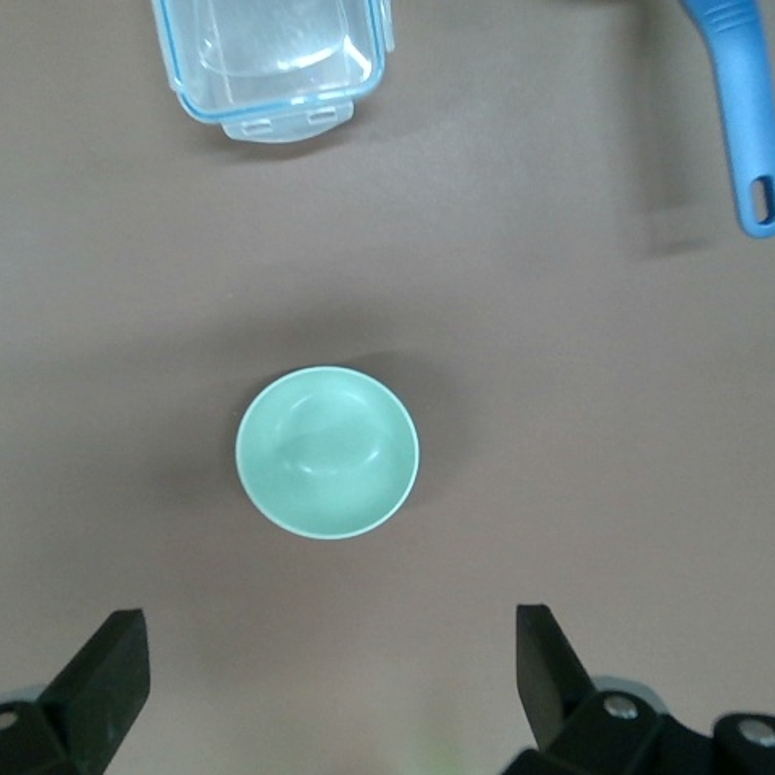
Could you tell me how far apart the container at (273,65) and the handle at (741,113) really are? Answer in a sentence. I'd say 28.2 cm.
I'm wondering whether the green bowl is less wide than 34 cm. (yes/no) Yes
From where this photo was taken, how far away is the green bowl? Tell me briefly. Around 49.9 cm.
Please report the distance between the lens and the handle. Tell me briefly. Around 35.6 cm.
